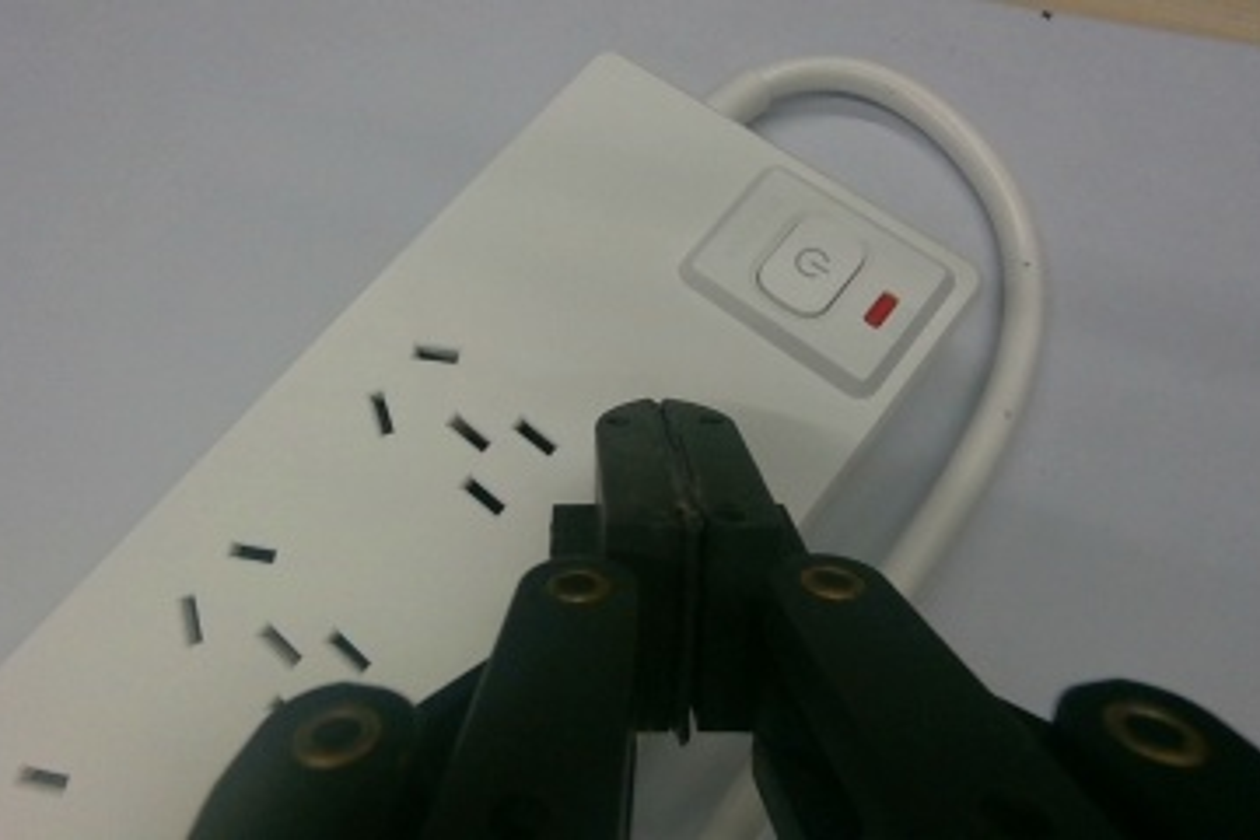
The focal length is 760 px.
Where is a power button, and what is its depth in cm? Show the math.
Pixel: (817, 260)
Edge pixels: (786, 241), (841, 289)
Apparent span = sqrt((841 - 786)^2 + (289 - 241)^2) = 73 px
Real span ≈ 1.2 cm
Distance = focal length * real span / apparent span = 760 * 1.2 / 73 = 12.5 cm
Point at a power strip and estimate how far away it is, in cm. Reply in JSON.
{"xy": [649, 264], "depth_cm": 13.2}
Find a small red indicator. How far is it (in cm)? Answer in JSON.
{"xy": [887, 302], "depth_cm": 12.3}
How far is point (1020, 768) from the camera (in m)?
0.052
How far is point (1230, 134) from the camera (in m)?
0.156
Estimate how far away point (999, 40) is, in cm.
16.8
